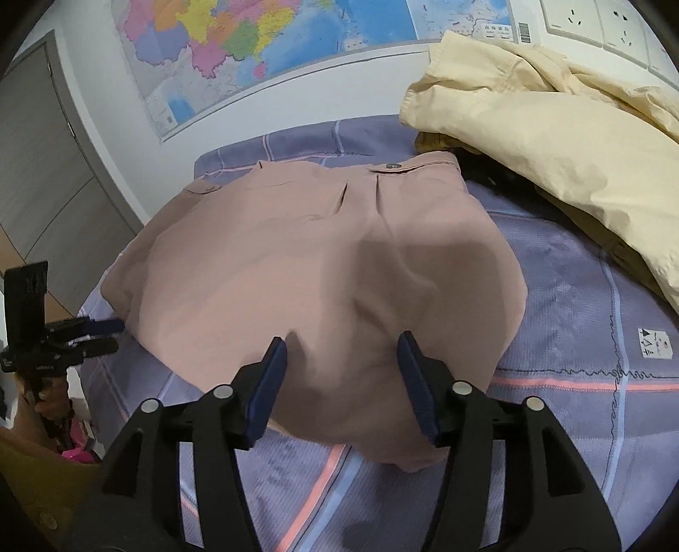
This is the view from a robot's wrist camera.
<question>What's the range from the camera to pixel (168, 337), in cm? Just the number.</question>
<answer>14.6</answer>
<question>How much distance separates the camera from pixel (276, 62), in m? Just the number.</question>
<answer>0.298</answer>
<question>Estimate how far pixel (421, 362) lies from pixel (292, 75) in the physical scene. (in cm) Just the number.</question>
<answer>43.0</answer>
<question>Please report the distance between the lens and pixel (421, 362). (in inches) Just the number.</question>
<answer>3.5</answer>
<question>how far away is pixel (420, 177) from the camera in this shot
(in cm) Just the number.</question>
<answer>17.9</answer>
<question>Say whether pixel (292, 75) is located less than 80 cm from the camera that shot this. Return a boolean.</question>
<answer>true</answer>
